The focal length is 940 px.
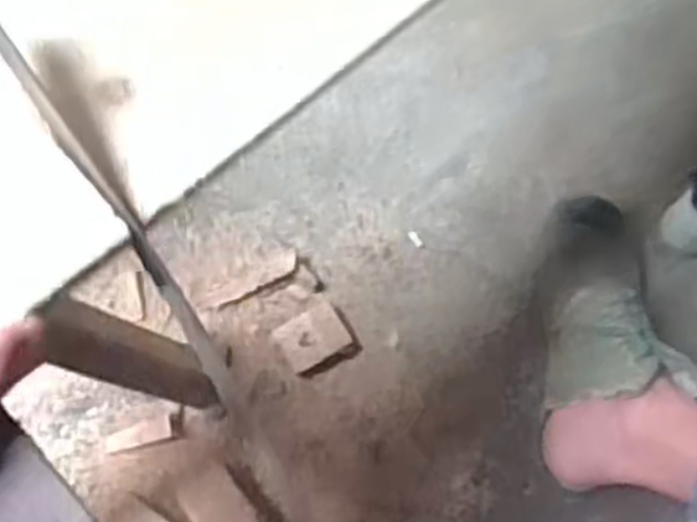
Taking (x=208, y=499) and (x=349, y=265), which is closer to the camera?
(x=208, y=499)

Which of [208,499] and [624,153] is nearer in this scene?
[208,499]

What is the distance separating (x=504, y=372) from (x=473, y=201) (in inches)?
6.51

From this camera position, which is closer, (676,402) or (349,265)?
(676,402)

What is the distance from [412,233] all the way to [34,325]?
58.9 centimetres

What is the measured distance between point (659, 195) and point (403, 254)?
0.816 feet

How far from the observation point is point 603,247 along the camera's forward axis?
809 millimetres

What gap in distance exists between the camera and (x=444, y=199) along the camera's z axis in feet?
2.93

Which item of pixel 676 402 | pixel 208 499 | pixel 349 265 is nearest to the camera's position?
pixel 676 402

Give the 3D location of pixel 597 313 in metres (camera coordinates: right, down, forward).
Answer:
(0.201, 0.042, 0.768)

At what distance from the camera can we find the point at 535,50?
941 millimetres

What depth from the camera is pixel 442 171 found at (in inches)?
35.46

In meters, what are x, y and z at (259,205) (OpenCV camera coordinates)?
(-0.083, -0.052, 0.874)

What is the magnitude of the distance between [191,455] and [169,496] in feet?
0.12

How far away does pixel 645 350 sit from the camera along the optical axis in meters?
0.73

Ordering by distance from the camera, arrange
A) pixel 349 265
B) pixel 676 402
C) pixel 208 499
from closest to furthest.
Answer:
1. pixel 676 402
2. pixel 208 499
3. pixel 349 265

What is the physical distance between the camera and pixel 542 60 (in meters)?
0.94

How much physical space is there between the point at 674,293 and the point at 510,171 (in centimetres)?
18.8

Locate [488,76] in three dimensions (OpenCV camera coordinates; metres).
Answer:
(0.137, -0.182, 0.930)

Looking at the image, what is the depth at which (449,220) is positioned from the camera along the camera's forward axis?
0.89 m

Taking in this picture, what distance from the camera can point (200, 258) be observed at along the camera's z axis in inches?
33.24

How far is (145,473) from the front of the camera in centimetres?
77.4

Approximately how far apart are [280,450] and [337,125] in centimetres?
31.0
